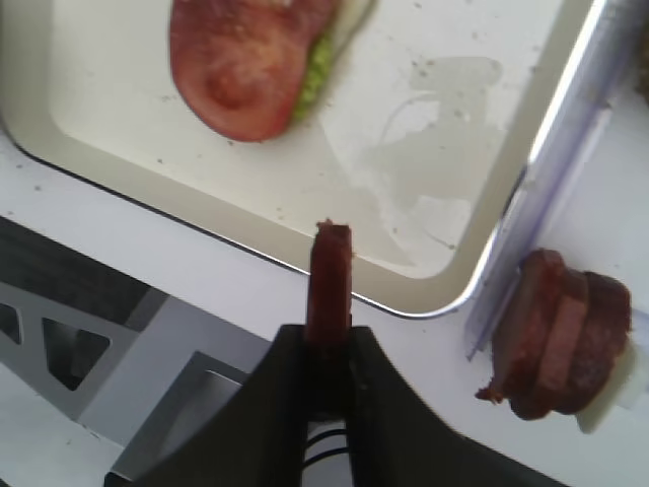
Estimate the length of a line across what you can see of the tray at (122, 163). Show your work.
Physical span ≈ 24.2 cm
Edge pixels: (37, 157), (527, 157)
Apparent span = 527 - 37 = 490 px
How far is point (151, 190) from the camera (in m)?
0.260
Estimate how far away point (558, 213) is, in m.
0.226
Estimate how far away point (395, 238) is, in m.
0.248
